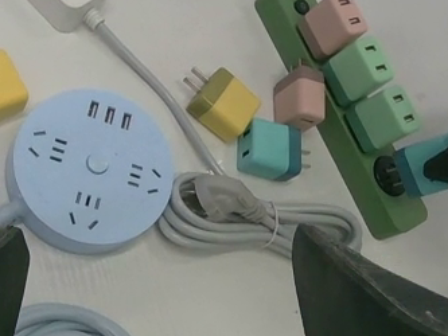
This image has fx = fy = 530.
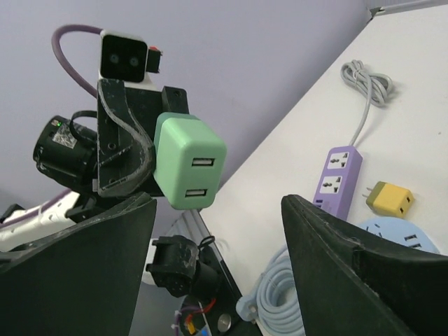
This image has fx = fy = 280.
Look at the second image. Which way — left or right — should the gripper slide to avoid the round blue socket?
left
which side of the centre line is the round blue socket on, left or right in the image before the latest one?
left
